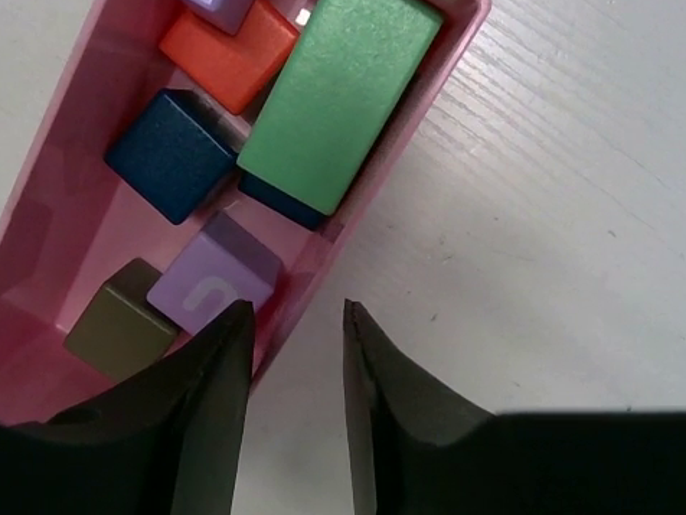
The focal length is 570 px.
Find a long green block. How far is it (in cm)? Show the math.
Position in the image: (337, 78)
Endpoints: (283, 67), (384, 124)
Span in pixels = sqrt((384 - 283)**2 + (124 - 67)**2) = 116 px
Physical span ~ 3.0 cm
Depth = focal length * physical span / span in pixels = 570 * 3.0 / 116 = 14.7 cm
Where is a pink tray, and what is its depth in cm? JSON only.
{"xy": [5, 258], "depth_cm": 14.8}
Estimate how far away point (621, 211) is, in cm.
19.3
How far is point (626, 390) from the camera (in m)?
0.21
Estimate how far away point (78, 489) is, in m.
0.05
